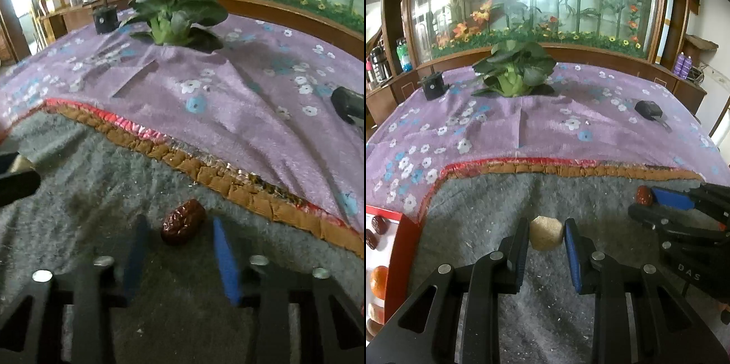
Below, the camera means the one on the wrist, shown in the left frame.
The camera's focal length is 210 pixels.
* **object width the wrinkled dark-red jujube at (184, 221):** 1.8cm
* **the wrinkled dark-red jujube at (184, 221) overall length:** 3.0cm
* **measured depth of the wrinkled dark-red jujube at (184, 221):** 11.4cm
